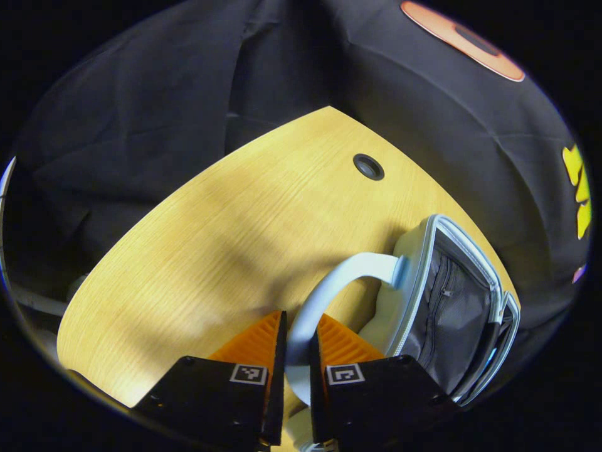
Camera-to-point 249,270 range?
15.4 cm

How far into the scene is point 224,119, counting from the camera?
39.6 cm

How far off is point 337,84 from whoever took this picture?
29.1 cm

